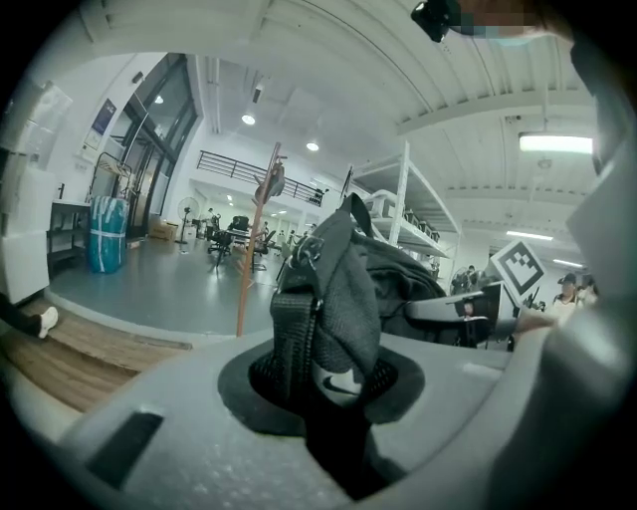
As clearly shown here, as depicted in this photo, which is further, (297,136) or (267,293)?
(297,136)

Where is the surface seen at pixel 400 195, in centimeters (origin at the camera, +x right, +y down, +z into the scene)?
(50.5, -34.3, 81.8)

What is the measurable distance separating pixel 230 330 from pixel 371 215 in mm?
1520

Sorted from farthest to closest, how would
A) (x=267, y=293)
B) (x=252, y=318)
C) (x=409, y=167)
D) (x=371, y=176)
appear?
(x=267, y=293) > (x=252, y=318) > (x=371, y=176) > (x=409, y=167)

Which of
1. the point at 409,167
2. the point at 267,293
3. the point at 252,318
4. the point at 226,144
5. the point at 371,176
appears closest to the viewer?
the point at 409,167

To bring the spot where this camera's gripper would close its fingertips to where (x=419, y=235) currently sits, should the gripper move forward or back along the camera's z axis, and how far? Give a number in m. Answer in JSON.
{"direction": "forward", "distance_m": 0.886}

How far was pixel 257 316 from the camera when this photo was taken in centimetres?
149.1

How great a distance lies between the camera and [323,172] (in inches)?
277.33

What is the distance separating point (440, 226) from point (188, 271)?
12.937ft

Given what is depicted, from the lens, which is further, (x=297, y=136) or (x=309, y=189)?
(x=309, y=189)

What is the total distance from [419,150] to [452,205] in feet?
4.258

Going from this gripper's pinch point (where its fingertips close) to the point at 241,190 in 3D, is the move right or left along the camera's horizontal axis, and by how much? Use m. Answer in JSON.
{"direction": "left", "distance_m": 3.110}

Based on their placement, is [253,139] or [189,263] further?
[253,139]

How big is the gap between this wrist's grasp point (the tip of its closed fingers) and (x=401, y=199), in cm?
94.6

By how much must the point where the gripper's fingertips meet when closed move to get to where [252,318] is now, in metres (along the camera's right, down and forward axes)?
(-0.696, 0.647, 1.324)

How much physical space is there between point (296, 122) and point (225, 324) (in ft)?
20.835

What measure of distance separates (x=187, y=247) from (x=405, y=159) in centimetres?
489.4

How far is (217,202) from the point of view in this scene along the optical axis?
547.7 centimetres

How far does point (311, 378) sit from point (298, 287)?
1.90 inches

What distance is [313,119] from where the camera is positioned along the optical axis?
14.051ft

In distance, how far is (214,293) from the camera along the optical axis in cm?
171.8

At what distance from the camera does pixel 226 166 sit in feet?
16.370

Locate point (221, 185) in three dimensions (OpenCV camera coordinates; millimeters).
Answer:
(-3796, -2612, 5063)

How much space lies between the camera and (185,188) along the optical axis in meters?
4.210

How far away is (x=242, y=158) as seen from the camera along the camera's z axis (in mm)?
5245

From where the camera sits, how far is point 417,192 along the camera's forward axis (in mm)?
1146

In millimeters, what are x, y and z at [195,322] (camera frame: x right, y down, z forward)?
(-1118, 646, 1078)
